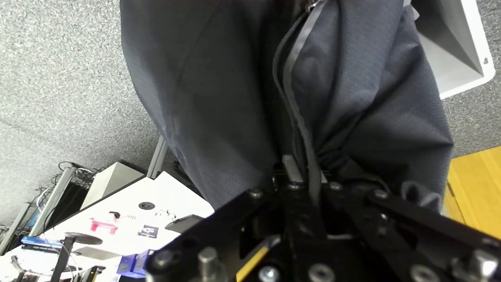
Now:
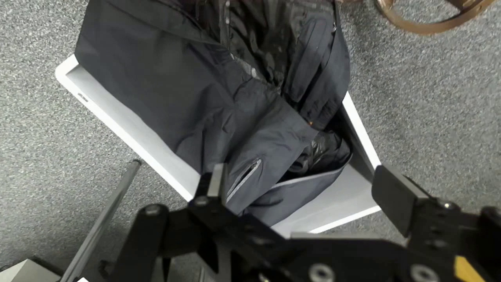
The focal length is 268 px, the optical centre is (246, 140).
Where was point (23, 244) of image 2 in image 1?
[110, 150]
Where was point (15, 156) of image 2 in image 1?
[81, 74]
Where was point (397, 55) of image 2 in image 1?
out of view
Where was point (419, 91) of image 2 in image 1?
out of view
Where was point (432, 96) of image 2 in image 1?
out of view
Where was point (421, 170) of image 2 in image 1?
out of view
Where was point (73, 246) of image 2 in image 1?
[149, 150]
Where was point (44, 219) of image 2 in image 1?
[120, 129]
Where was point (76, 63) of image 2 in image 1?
out of view
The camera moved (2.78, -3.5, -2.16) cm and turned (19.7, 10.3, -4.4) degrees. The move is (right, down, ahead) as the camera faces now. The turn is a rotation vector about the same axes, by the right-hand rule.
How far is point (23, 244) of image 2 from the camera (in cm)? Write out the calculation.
Same point in image 1: (110, 150)
Lens distortion: small
Without the rotation = (110, 150) rotated by (-19.7, -10.3, 4.4) degrees = (24, 240)
Parallax in y = 240 − 244 = -4 px, too small to triangulate
Depth ≈ 185.1 cm
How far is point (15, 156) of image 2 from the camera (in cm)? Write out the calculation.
Same point in image 1: (81, 74)
Lens distortion: small
Without the rotation = (81, 74) rotated by (-19.7, -10.3, 4.4) degrees = (16, 149)
Parallax in y = 149 − 156 = -7 px, too small to triangulate
Depth ≈ 143.9 cm
